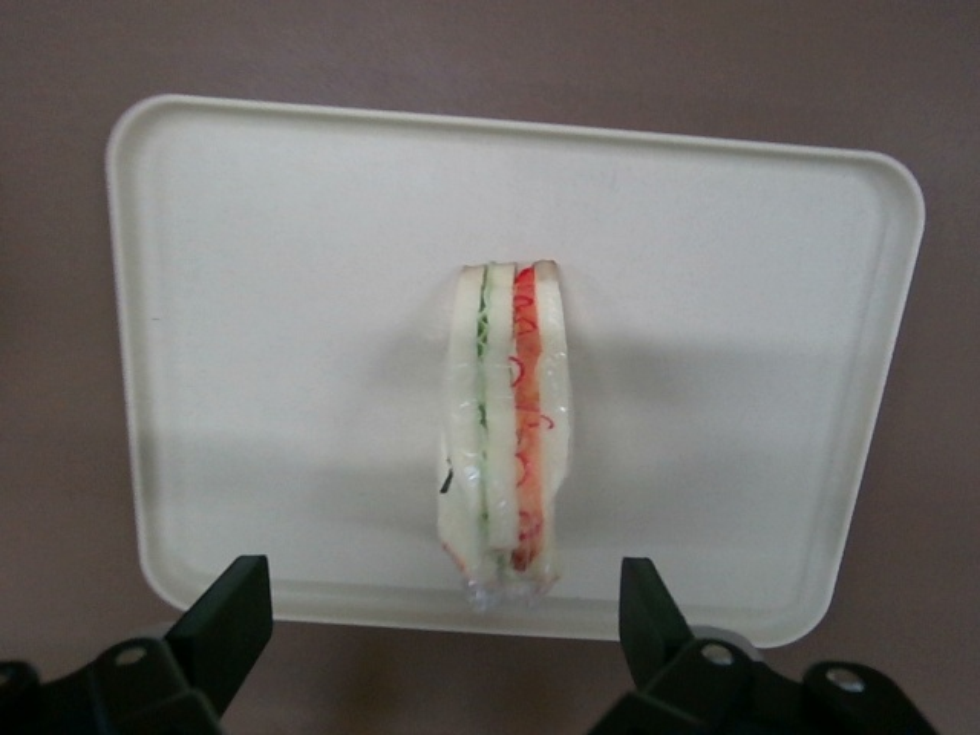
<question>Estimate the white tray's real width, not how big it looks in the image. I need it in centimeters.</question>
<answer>My estimate is 26.9cm.</answer>
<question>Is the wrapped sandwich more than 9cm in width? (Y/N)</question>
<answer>N</answer>
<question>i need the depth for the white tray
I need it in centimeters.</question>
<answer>29.0cm from the camera.</answer>
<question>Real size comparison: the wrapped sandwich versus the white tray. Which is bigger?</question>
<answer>The white tray, at its longest.</answer>
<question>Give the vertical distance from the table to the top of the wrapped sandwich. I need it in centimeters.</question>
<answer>It reaches 8.1cm.</answer>
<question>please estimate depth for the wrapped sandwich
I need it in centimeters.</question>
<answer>Looks like 23.5cm.</answer>
